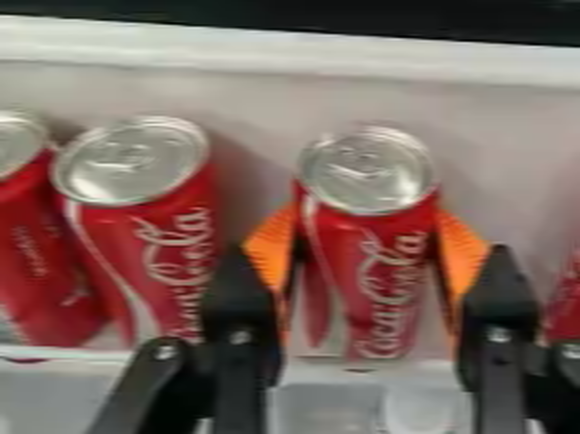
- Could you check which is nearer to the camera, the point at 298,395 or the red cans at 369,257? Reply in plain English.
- The red cans at 369,257, by the look of it.
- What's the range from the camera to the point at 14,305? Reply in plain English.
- Its depth is about 21.1cm.
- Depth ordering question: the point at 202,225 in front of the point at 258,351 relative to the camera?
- no
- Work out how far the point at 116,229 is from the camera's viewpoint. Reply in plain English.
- It's about 17.7cm away.
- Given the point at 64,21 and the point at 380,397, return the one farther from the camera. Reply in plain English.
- the point at 380,397
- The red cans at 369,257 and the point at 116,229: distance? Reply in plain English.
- I'd say 9.0cm.
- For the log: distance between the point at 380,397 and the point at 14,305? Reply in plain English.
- 19.3cm
